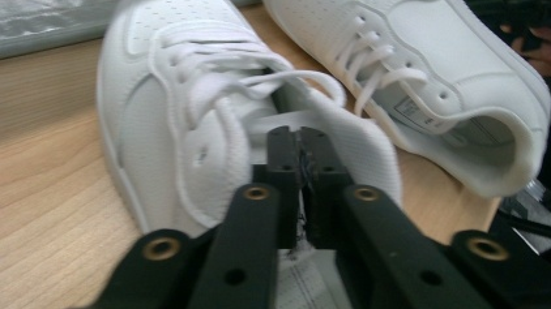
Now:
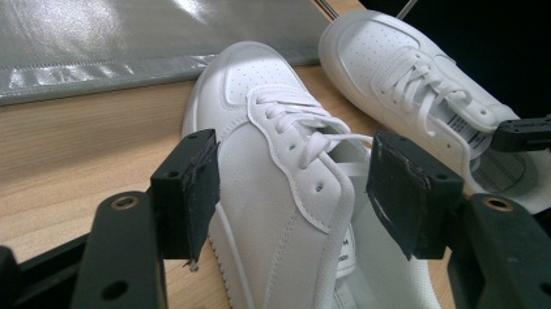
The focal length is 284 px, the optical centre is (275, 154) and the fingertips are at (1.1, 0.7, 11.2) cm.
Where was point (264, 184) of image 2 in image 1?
[164, 155]
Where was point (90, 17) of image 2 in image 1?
out of view
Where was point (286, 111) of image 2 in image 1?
[198, 52]
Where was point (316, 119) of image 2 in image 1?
[244, 57]
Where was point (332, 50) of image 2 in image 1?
out of view
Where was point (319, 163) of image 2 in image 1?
[212, 118]
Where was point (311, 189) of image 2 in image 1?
[193, 161]
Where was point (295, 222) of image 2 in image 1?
[181, 214]
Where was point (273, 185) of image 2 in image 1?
[168, 157]
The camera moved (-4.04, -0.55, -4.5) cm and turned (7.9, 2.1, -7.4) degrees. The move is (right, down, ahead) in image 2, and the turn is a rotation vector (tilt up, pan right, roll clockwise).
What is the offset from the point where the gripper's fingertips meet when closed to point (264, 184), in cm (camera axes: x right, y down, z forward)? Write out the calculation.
Same point in image 1: (164, 155)
Lens distortion: small
Without the rotation = (164, 155) rotated by (-7.9, -2.1, 7.4) degrees = (149, 179)
Parallax in x = 149 − 264 = -115 px
Pixels from centre = 149 − 275 = -126 px
Depth = (focal length × move right − pixels from centre × move ahead) / parallax = (284 × (-4.04) − (-126) × (-4.5)) / (-115) = (-1147.36 − 567) / (-115) = -1714.36 / (-115) = 14.9 cm
Right of the camera = (x − centre x) × depth / focal length = (264 − 275) × 14.9 / 284 = -0.6 cm
Down from the camera = (y − centre y) × depth / focal length = (184 − 154) × 14.9 / 284 = 1.6 cm
Offset = (right, down, depth) − fingertips = (-0.6, 1.6, 14.9) − (1.1, 0.7, 11.2) = (-1.7, 0.9, 3.7) cm
Between the fingers? no
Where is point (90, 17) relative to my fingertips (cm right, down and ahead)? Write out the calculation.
Same point in image 1: out of view, so can't triangulate
Estimated depth ≈ 24.2 cm
Right of the camera ≈ -16.0 cm
Down from the camera ≈ -11.9 cm
Offset = (right, down, depth) − fingertips = (-16.0, -11.9, 24.2) − (1.1, 0.7, 11.2) = (-17.1, -12.6, 13.0) cm
Between the fingers? no
